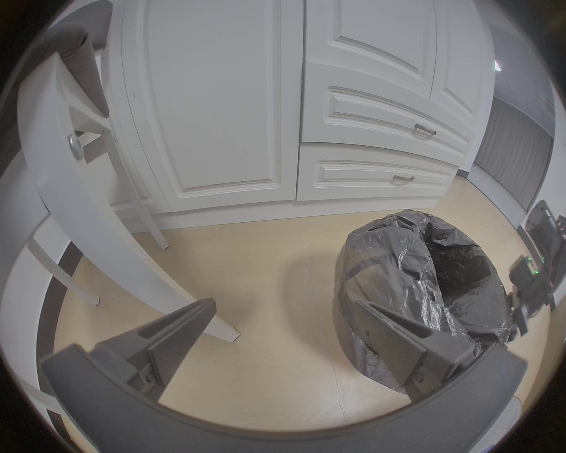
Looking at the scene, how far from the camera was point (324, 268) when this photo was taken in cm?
39.9

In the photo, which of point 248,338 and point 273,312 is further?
point 273,312

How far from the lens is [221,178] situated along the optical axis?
0.39 m

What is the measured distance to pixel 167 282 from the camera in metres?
0.10

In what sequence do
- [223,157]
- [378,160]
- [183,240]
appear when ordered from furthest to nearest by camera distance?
[183,240] → [378,160] → [223,157]

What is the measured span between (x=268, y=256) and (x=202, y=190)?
0.27 metres

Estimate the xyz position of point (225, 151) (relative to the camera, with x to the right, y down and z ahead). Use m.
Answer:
(-0.140, -0.185, 0.336)

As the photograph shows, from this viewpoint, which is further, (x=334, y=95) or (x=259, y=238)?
(x=259, y=238)

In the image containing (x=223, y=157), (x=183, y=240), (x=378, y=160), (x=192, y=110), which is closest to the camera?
(x=192, y=110)

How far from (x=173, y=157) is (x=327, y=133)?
392 mm

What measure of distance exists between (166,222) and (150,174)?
190 mm

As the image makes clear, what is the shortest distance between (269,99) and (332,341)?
534 millimetres

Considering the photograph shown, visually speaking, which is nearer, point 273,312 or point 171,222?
point 273,312

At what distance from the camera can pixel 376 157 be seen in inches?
15.41

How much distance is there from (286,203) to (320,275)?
9.50 inches

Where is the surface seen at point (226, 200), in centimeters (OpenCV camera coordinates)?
(-16.6, -8.1, 43.3)

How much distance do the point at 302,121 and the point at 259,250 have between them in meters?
0.36

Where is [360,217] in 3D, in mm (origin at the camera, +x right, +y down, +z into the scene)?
(297, -37, 545)

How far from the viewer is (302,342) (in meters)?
0.27

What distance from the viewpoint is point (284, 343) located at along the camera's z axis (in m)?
0.27

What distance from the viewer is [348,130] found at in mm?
325

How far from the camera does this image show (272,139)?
0.33 meters

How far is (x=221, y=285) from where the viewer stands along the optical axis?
0.36m
